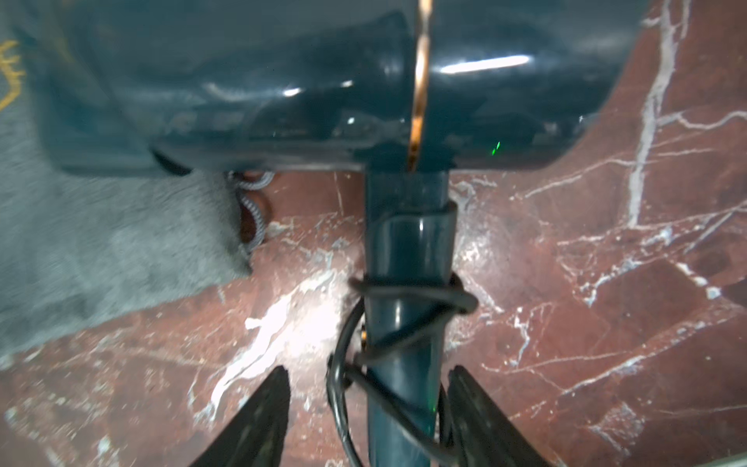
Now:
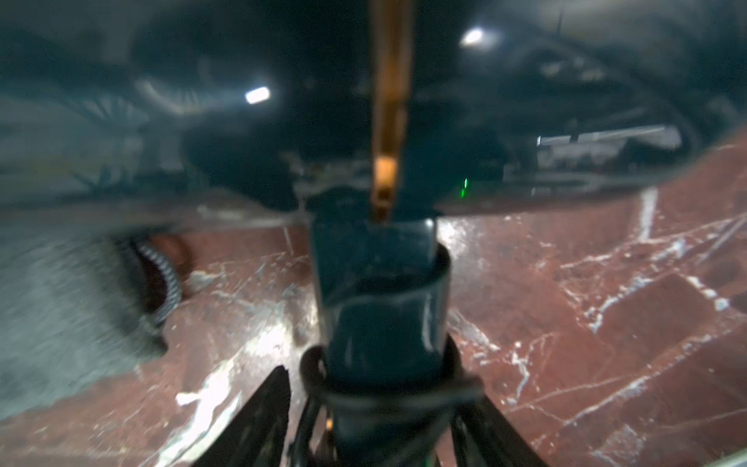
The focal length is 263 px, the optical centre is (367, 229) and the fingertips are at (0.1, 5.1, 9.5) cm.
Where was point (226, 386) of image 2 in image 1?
[283, 317]
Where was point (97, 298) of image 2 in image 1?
[217, 226]
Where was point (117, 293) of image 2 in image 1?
[228, 225]
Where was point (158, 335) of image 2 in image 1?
[248, 260]
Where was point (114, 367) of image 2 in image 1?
[220, 276]
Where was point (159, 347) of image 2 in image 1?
[247, 269]
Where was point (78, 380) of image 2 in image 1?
[197, 283]
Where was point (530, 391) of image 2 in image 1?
[531, 355]
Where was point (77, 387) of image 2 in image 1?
[194, 289]
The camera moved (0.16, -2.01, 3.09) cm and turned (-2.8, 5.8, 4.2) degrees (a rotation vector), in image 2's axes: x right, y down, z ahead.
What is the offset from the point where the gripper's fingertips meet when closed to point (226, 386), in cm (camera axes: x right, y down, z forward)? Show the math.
Match in image 1: (283, 317)
Lens distortion: small
Corrected for the turn = (283, 317) rotated by (2.8, -5.8, -4.2) degrees = (261, 313)
Parallax in y = 313 - 386 = -73 px
Pixels from centre = 313 - 229 = 84 px
Depth = (focal length * move down - pixels from centre * move ahead) / parallax = (263 * (-2.01) - 84 * 3.09) / (-73) = (-528.63 - 259.56) / (-73) = -788.19 / (-73) = 10.8 cm
Right of the camera ~ -5.8 cm
Down from the camera ~ 6.0 cm
From the fingertips = (right, down, depth) - fingertips = (-5.8, 6.0, 10.8) - (0.1, 5.1, 9.5) = (-5.9, 0.9, 1.3) cm
Would the fingertips close on that exact spot? no
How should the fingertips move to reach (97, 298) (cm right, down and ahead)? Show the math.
Match in image 1: (217, 226)
Lens distortion: small
Corrected for the turn = (217, 226) rotated by (2.8, -5.8, -4.2) degrees = (179, 225)
Parallax in x = 179 - 97 = 82 px
Pixels from centre = 179 - 367 = -188 px
Depth = (focal length * move right - pixels from centre * move ahead) / parallax = (263 * 0.16 - (-188) * 3.09) / 82 = (42.08 - (-580.92)) / 82 = 623 / 82 = 7.6 cm
Right of the camera = (x - centre x) * depth / focal length = (97 - 367) * 7.6 / 263 = -7.8 cm
Down from the camera = (y - centre y) * depth / focal length = (298 - 229) * 7.6 / 263 = 2.0 cm
From the fingertips = (right, down, depth) - fingertips = (-7.8, 2.0, 7.6) - (0.1, 5.1, 9.5) = (-7.9, -3.1, -1.9) cm
Would the fingertips close on that exact spot? no
